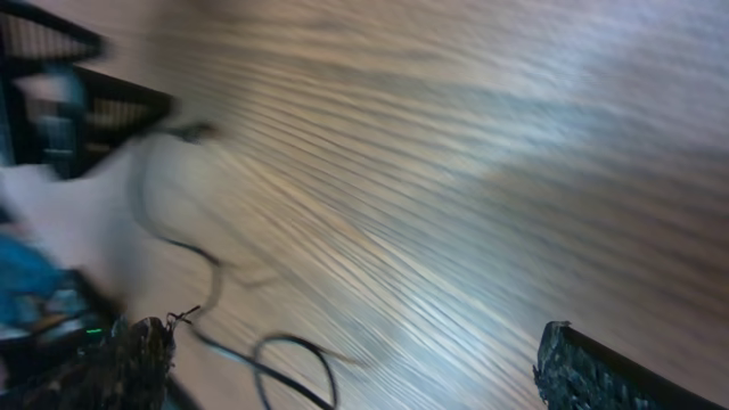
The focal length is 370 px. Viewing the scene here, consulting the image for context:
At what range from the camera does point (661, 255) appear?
0.527 feet

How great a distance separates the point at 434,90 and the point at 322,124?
3.30 inches

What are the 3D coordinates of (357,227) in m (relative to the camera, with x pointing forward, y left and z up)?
(0.257, 0.003, -0.017)

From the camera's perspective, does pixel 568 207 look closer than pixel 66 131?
Yes

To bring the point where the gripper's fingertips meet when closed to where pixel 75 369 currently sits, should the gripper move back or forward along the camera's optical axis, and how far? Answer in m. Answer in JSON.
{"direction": "back", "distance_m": 0.029}

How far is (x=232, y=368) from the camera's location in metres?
0.404

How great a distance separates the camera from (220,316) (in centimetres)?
39.2

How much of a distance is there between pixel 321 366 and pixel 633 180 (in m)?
0.263

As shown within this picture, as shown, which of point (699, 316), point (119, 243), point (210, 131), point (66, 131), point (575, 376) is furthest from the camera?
point (119, 243)

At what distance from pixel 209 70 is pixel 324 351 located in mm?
255

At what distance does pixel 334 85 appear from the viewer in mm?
240

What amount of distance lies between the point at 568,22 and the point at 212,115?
0.272m

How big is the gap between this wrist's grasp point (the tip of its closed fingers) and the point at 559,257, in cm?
13.5

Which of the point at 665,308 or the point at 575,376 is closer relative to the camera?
the point at 575,376

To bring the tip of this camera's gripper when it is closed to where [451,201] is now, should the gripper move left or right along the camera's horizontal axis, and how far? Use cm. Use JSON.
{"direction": "right", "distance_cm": 5.2}

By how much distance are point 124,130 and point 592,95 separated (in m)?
0.270

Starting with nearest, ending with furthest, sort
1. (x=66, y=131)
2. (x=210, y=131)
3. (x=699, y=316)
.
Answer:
(x=699, y=316) → (x=66, y=131) → (x=210, y=131)

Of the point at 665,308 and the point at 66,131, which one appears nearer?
the point at 665,308

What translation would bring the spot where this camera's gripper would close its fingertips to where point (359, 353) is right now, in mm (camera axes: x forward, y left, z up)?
(189, 1, -81)

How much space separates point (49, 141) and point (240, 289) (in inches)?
7.75

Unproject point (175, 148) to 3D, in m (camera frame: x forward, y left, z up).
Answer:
(0.367, 0.185, 0.054)

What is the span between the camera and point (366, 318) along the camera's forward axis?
0.271 m

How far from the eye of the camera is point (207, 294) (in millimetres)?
398

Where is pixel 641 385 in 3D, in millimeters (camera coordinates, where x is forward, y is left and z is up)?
(63, -48, -31)

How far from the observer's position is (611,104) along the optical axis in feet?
0.521

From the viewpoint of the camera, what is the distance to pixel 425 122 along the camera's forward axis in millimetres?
210

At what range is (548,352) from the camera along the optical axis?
0.301 feet
